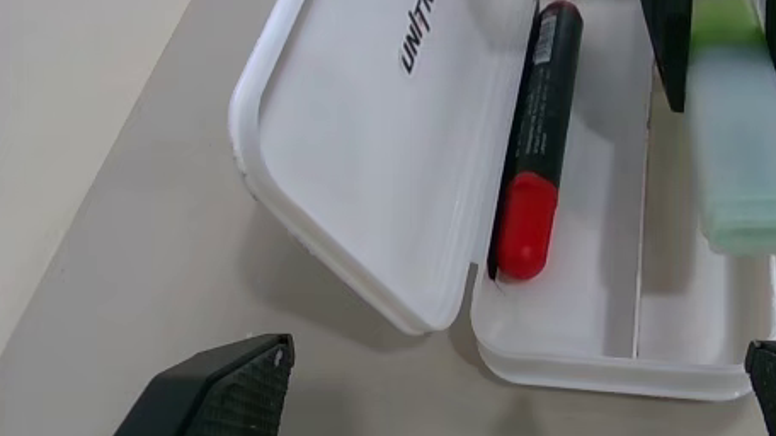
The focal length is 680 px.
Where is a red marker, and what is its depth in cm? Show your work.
Location: (533, 138)
Opposite edges: (517, 136), (564, 144)
Apparent size = √((564 - 517)² + (144 - 136)²) = 48 px
Real size ≈ 1.6 cm
Distance = focal length · real size / apparent size = 680 · 1.6 / 48 = 22.7 cm
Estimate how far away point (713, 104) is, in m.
0.18
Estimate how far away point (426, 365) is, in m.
0.20
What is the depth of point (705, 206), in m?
0.16
